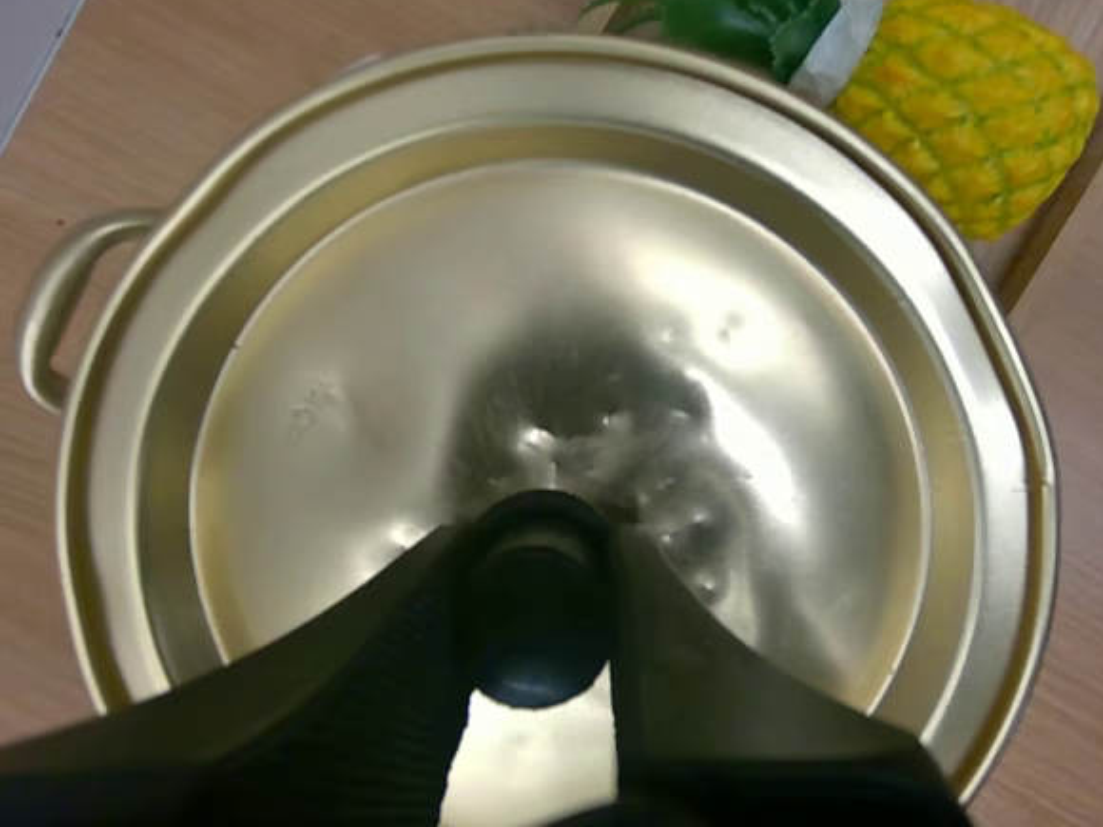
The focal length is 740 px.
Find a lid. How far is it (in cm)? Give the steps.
Position in the image: (590, 267)
Edge pixels: (94, 344), (1047, 445)
Size in pixels = √((1047 - 94)² + (445 - 344)²) = 958 px
Physical size ≈ 16.2 cm
Depth = focal length × physical size / size in pixels = 740 × 16.2 / 958 = 12.5 cm
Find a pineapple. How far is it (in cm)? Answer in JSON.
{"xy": [978, 99], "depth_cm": 17.2}
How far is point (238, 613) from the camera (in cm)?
14.1
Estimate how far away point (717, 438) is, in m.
0.136
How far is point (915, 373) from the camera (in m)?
0.128
